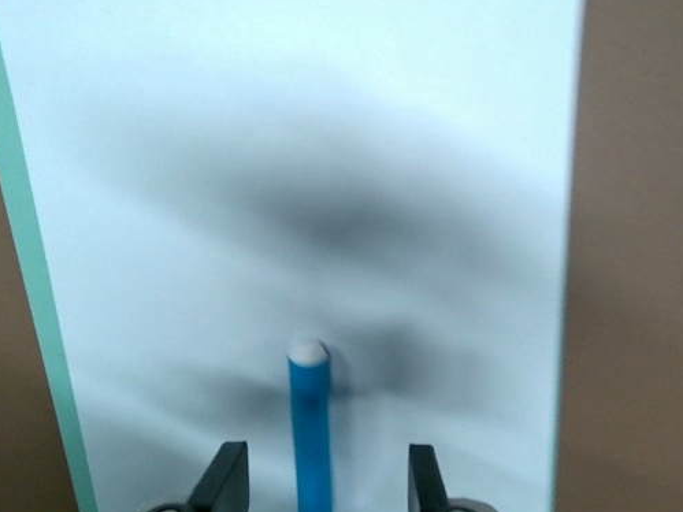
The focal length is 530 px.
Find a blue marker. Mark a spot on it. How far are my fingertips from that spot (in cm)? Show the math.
Where the fingertips would meet: at (331, 474), depth: about 16.4 cm
Blue marker: at (310, 357), depth: about 21.8 cm
Forward = object depth - fingertip depth = 21.8 - 16.4 = 5.4 cm
Right of the fingertips: about -1.2 cm
Down from the fingertips: about -2.8 cm
Straight-line distance = sqrt(forward^2 + right^2 + down^2) = sqrt(5.4^2 + (-1.2)^2 + (-2.8)^2) = 6.2 cm
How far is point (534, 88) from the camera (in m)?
0.194
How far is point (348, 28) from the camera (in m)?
0.190
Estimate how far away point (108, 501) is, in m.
0.246
